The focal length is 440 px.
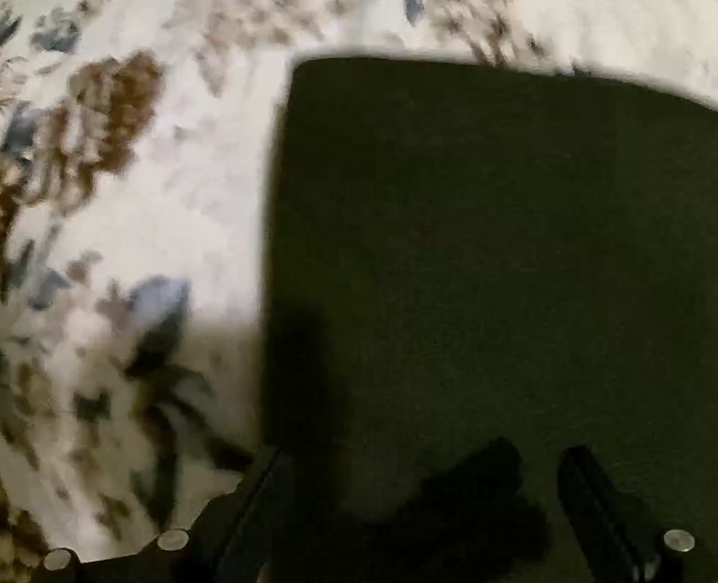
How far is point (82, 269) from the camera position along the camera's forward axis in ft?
0.597

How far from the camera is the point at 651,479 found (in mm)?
119

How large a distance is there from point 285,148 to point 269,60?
85 millimetres

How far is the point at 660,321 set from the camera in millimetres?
134

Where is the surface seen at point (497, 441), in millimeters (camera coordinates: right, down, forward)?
(44, 49, 130)

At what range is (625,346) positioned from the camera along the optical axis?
134mm

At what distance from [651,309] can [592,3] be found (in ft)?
0.758

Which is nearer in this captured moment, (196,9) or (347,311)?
(347,311)

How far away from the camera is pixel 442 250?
15.0 centimetres

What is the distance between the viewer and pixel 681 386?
127 mm

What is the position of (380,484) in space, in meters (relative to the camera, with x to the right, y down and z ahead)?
(0.006, 0.063, 0.132)

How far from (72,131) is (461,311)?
25.5 centimetres

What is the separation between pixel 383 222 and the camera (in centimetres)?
15.6

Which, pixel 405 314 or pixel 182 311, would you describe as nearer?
pixel 405 314

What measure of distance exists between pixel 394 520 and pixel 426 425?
1.34 inches

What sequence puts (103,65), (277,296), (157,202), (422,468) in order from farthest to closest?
(103,65), (157,202), (277,296), (422,468)

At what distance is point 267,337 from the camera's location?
0.155m

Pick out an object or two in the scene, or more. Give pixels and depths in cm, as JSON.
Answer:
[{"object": "big soft blanket", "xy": [149, 249], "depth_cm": 18.1}, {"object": "cream floral fleece blanket", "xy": [84, 249], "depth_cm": 18.6}]
